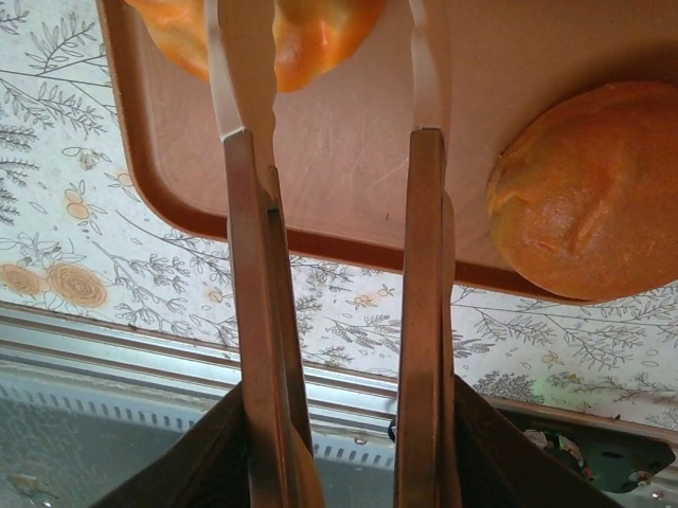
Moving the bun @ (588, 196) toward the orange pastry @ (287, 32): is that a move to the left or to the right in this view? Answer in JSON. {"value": "left"}
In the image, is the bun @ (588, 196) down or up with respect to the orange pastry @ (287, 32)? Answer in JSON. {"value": "down"}
